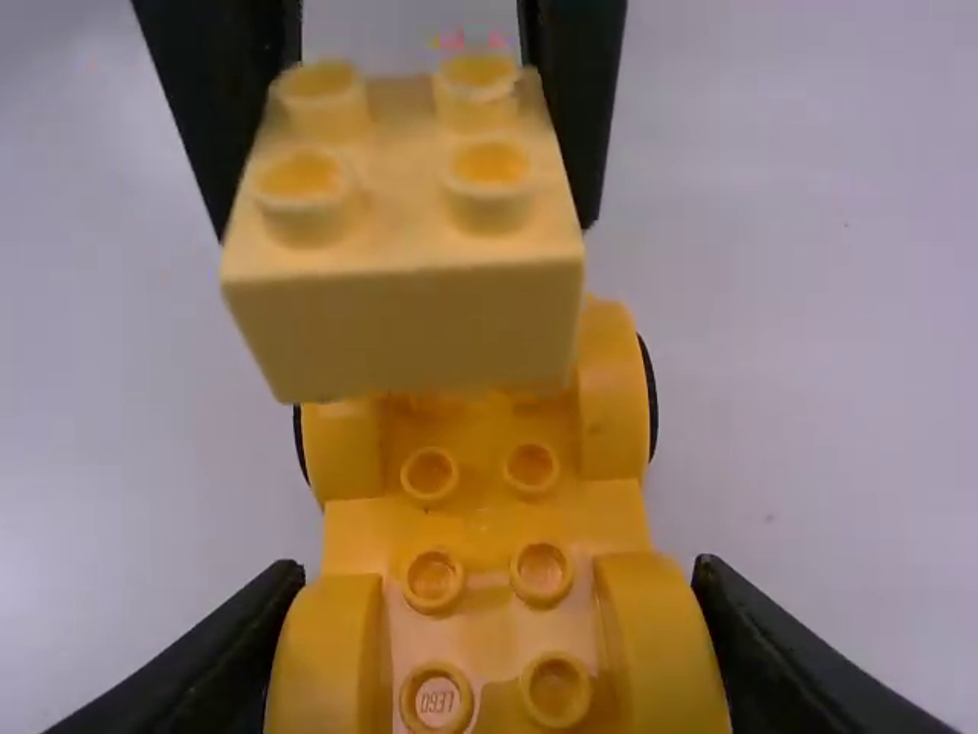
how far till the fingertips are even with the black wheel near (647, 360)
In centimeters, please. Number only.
2.4
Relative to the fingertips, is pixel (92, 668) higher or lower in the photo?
lower
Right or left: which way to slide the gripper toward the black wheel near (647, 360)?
right
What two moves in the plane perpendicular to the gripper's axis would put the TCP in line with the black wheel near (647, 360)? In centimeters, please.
right by 2.6, up by 3.0
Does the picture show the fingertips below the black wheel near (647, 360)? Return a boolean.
true
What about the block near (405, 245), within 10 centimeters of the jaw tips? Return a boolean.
true
